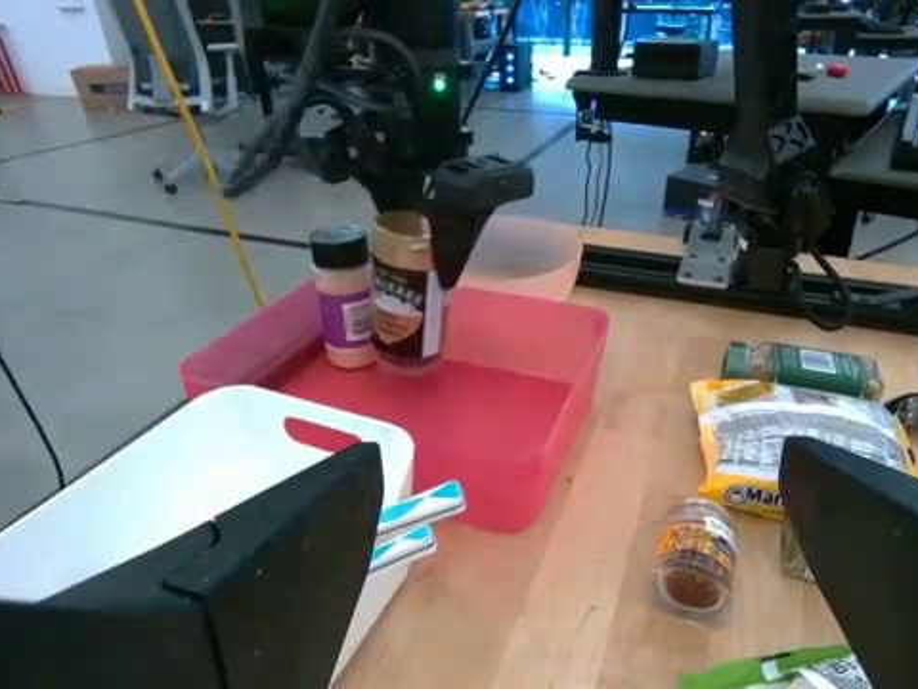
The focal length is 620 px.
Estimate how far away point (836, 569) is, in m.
0.091
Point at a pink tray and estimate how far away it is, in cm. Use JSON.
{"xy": [490, 412], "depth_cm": 47.2}
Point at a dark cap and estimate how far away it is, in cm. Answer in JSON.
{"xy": [337, 242], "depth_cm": 47.0}
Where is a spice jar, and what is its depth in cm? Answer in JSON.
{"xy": [695, 554], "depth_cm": 30.8}
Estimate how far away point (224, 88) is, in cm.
368.0
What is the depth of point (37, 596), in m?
0.273
